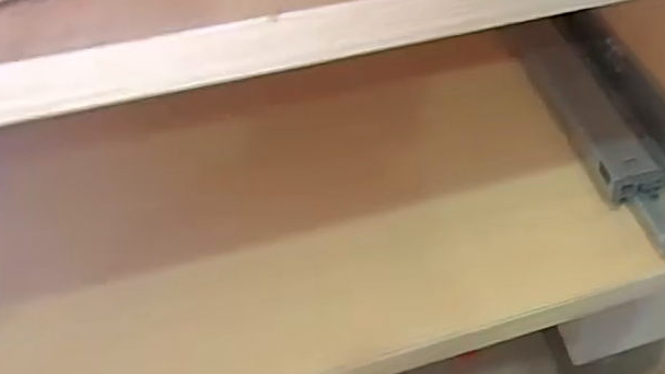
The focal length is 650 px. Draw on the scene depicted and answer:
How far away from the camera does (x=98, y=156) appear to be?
0.497 meters

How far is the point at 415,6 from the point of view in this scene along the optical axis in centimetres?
20.0

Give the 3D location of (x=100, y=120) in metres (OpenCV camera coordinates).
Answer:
(-0.152, -0.048, 0.508)

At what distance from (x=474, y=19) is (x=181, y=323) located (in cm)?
35.6

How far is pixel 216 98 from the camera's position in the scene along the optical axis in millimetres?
533

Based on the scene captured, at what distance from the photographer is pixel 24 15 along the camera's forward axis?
0.219 m

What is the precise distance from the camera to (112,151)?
50.2 centimetres

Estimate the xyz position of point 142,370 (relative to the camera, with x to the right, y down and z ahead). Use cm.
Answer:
(-11.4, 11.8, 47.4)

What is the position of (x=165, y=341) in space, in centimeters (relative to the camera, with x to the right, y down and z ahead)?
(-10.4, 10.3, 48.9)

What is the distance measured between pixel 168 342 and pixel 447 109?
254 millimetres

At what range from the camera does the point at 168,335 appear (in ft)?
1.609

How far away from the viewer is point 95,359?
1.472 feet

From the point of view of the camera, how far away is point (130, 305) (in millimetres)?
469

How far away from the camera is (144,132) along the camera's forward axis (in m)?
0.517
